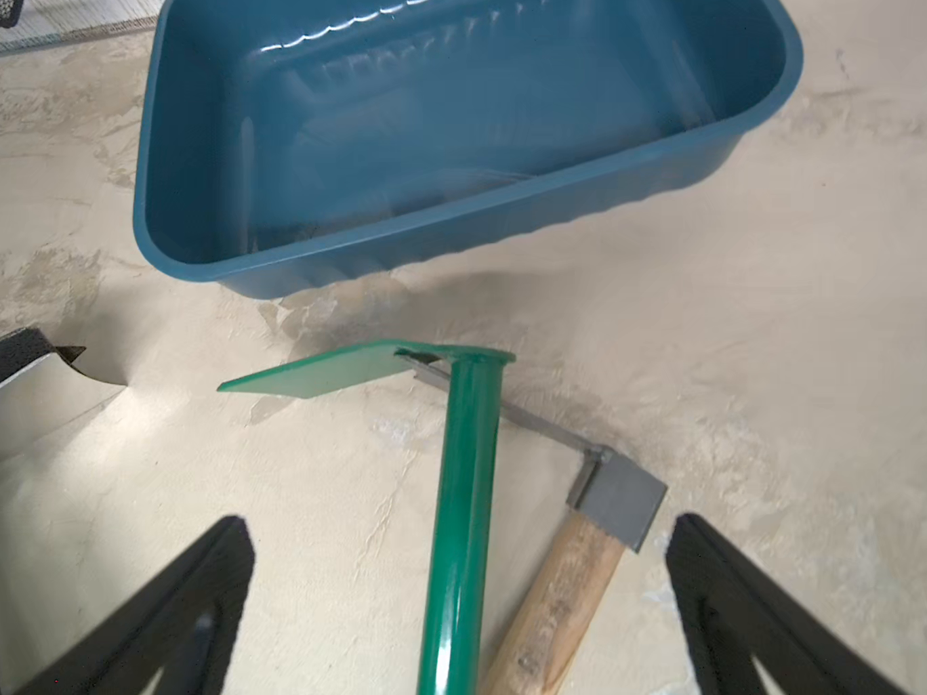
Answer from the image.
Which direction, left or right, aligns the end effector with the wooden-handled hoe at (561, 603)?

The wooden-handled hoe at (561, 603)? right.

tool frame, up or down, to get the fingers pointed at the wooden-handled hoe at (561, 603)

It's down.

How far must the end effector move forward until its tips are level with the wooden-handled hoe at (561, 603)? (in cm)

Around 5.6 centimetres to go.

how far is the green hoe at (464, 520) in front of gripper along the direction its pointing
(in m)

0.063 metres.

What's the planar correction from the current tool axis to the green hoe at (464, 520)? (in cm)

Move the gripper 0.1 centimetres to the right and 7.2 centimetres down.

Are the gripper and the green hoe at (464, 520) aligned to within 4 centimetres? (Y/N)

N

